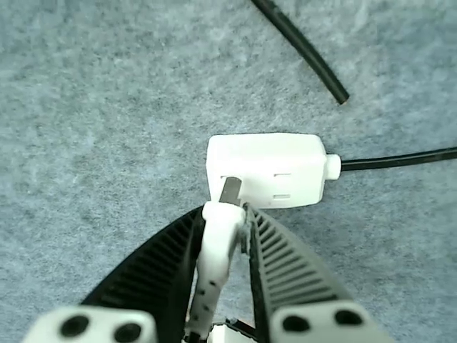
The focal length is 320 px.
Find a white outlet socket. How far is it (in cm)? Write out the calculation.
Location: (268, 171)
Endpoints: (206, 170), (340, 170)
Apparent size = 340 - 206 = 134 px
Actual size ≈ 5.7 cm
Depth = focal length * actual size / apparent size = 320 * 5.7 / 134 = 13.6 cm
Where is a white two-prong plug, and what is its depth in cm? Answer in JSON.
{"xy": [216, 246], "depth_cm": 11.5}
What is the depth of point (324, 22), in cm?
11.2
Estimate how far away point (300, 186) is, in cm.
13.6
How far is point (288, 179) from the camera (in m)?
0.134
